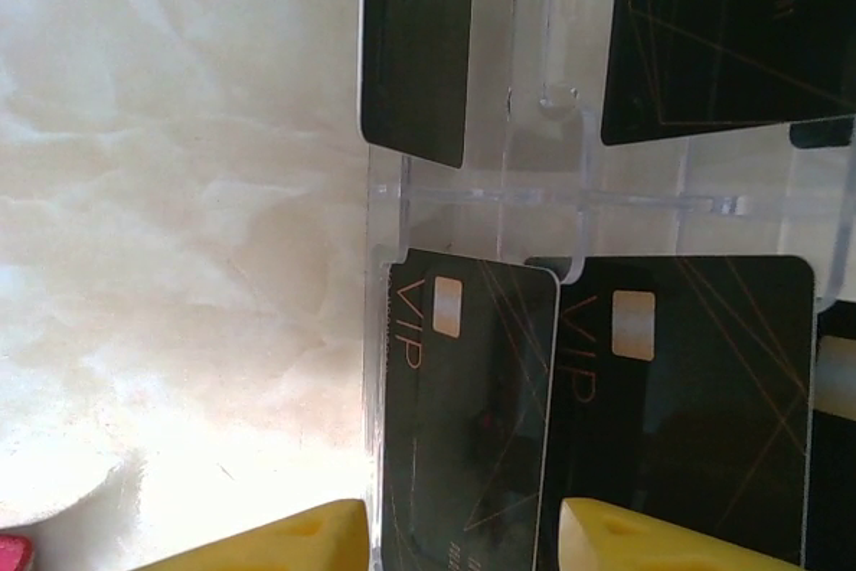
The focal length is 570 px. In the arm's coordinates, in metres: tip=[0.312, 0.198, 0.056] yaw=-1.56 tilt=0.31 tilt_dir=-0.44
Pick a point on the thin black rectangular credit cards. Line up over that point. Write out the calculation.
Thin black rectangular credit cards: pixel (469, 450)
Where the gripper would land: (454, 489)
Error right in the picture ≈ 0.002 m
Error up in the picture ≈ 0.008 m
Picture right, in the arm's axes = (cos(yaw), sin(yaw)) = (cos(-1.56), sin(-1.56)) = (0.011, -1.000)
Picture up, in the arm's axes = (-sin(yaw), cos(yaw)) = (1.000, 0.011)
Move = error right × picture right + error up × picture up = 0.002 × (0.011, -1.000) + 0.008 × (1.000, 0.011) = (0.008, -0.002) m
New position = tip + move = (0.312, 0.198) + (0.008, -0.002) = (0.320, 0.196) m
Length of the move = √(0.008² + (-0.002)²) = 0.008 m
Lined up before moving (within 0.02 m)? 0.008 < 0.02, so yes
